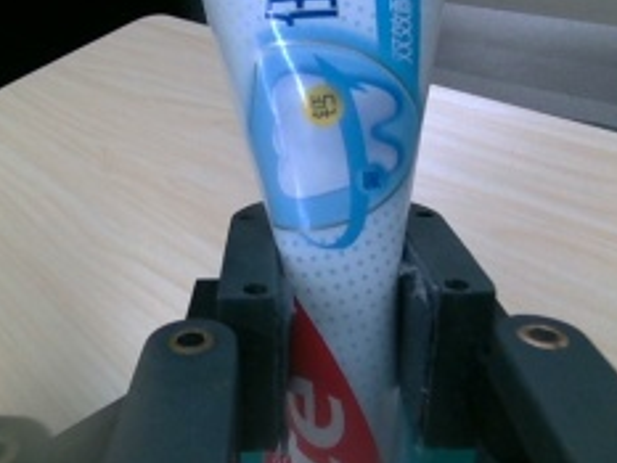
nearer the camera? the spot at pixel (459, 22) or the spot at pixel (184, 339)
Looks like the spot at pixel (184, 339).

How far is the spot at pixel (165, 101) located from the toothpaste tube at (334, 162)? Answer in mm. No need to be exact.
It's about 386 millimetres.

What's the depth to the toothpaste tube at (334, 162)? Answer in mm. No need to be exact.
It's 82 millimetres away.

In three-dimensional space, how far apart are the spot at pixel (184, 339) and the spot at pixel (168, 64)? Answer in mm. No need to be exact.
It comes to 455 millimetres.

